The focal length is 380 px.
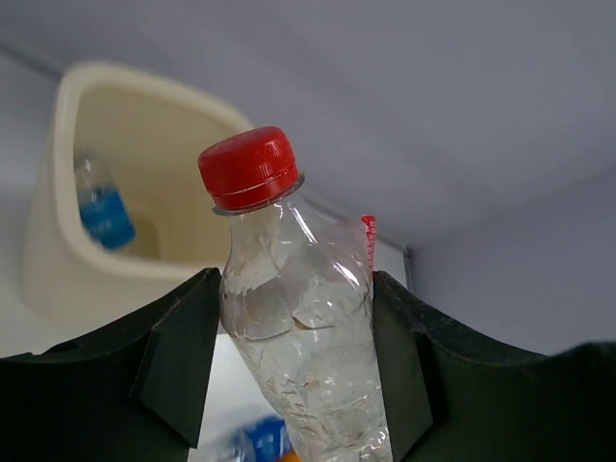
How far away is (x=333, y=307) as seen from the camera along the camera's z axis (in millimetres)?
137

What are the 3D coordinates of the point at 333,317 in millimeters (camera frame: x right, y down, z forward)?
(8, 29, 137)

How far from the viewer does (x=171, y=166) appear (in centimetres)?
47.0

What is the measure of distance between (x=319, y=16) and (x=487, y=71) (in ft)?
0.94

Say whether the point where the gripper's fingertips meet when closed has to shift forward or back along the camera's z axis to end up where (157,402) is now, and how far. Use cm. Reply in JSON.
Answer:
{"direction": "back", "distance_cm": 6.3}

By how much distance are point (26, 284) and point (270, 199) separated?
1.395 feet

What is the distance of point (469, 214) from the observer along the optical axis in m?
0.96

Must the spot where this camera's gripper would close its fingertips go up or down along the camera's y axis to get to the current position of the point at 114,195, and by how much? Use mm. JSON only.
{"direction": "up", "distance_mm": 63}

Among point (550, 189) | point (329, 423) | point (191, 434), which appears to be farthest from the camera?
point (550, 189)

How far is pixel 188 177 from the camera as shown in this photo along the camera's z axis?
0.48 metres

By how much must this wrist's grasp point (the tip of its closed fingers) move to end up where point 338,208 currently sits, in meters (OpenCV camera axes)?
(0.074, -0.086, 0.784)

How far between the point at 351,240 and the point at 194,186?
381 millimetres

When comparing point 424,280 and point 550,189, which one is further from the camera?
point 424,280

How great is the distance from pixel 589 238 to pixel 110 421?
94.3 cm

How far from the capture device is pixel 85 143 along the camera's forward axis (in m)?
0.40

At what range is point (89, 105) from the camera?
1.102 ft

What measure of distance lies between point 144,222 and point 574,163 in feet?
2.75

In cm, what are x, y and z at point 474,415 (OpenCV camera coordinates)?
(2.6, 2.8, 5.9)

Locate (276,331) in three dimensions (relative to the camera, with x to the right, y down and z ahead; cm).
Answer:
(-1.2, 3.5, 13.7)

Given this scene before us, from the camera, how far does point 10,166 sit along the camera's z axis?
1.604 feet

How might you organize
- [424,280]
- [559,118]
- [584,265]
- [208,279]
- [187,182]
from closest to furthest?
[208,279] → [187,182] → [559,118] → [584,265] → [424,280]

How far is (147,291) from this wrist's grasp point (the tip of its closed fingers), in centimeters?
23.1

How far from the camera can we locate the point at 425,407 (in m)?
0.08

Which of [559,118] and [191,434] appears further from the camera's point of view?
[559,118]

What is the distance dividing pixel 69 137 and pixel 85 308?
191mm

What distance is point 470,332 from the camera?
0.09 meters

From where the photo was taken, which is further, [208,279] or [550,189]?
[550,189]
